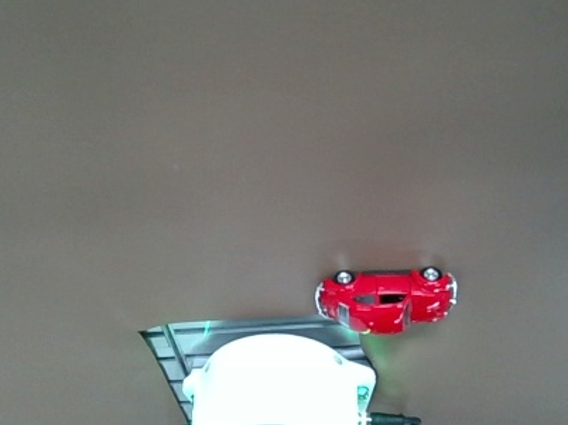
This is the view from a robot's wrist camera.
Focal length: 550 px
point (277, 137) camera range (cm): 37.1
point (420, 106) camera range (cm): 35.4
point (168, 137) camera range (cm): 37.2
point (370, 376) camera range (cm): 52.0
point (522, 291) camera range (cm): 45.7
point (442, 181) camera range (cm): 39.0
